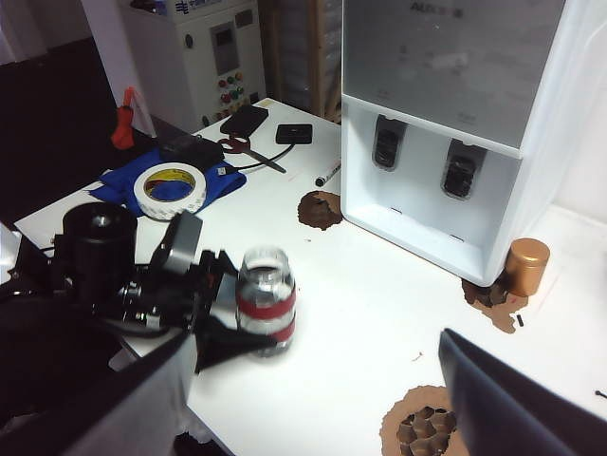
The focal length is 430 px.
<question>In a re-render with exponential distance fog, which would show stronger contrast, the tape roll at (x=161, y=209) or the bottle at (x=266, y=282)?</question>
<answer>The bottle.</answer>
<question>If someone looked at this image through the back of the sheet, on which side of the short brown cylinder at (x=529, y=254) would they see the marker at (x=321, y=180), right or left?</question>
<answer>Right.</answer>
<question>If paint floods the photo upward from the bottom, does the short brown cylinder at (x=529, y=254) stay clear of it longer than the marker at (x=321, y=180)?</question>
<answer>No.</answer>
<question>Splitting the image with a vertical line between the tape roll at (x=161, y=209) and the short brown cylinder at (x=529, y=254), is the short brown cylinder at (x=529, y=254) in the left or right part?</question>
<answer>Right.</answer>
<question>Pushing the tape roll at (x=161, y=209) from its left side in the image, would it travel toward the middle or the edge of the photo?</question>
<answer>The middle.</answer>
